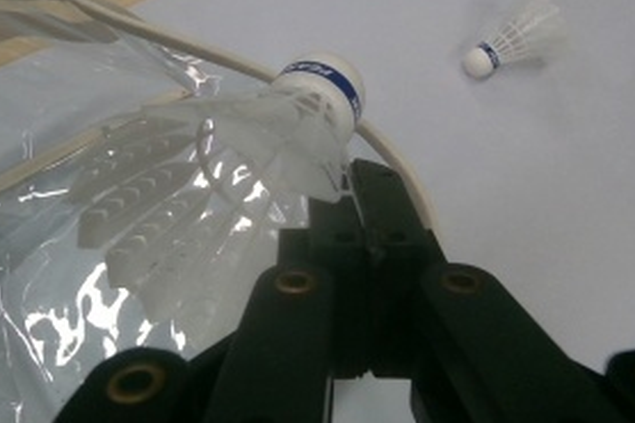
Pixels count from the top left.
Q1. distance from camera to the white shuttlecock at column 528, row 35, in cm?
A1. 41.4 centimetres

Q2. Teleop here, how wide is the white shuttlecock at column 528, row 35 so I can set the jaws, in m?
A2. 0.038 metres

